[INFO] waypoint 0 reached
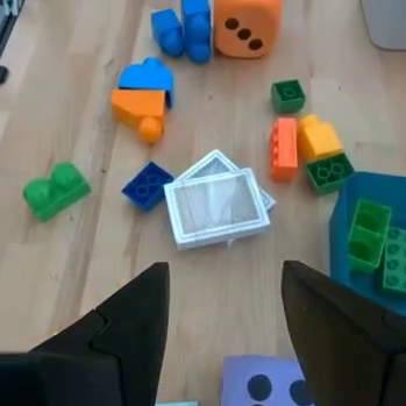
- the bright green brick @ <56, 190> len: 6 centimetres.
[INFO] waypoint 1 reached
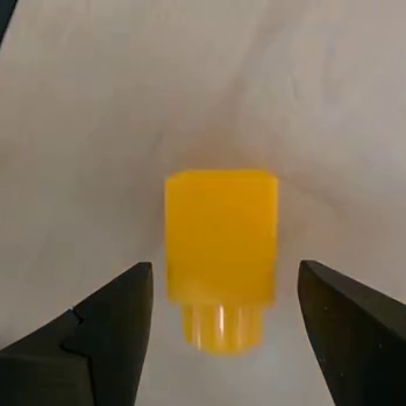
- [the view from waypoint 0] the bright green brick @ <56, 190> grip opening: 3 centimetres.
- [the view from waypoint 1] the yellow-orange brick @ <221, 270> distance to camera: 10 centimetres.
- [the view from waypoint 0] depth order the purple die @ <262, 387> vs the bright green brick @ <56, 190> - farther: The bright green brick.
